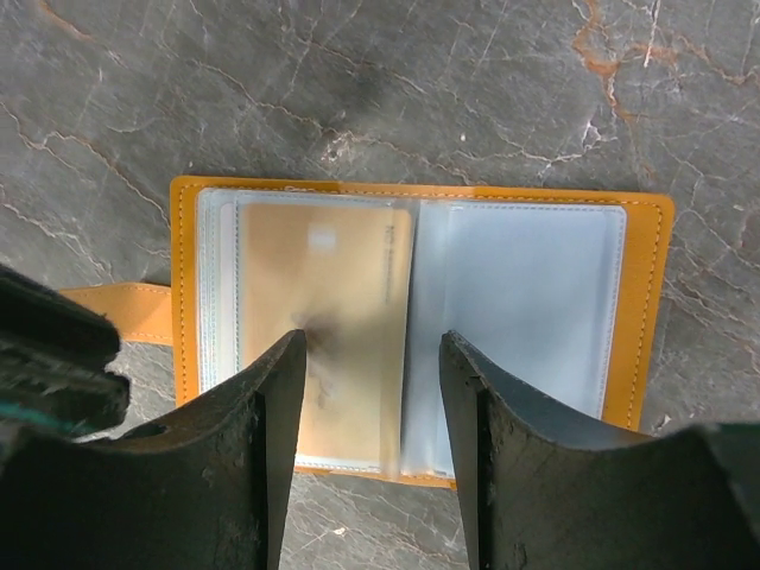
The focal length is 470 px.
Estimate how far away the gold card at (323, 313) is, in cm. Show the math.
Physical size ~ 9.3 cm
Edge pixels: (319, 466), (326, 205)
Size in pixels = sqrt((326 - 319)**2 + (466 - 205)**2) = 261 px
Depth = focal length * physical size / size in pixels = 470 * 9.3 / 261 = 16.7 cm
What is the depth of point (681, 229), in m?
0.14
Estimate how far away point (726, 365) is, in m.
0.15
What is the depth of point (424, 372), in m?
0.16
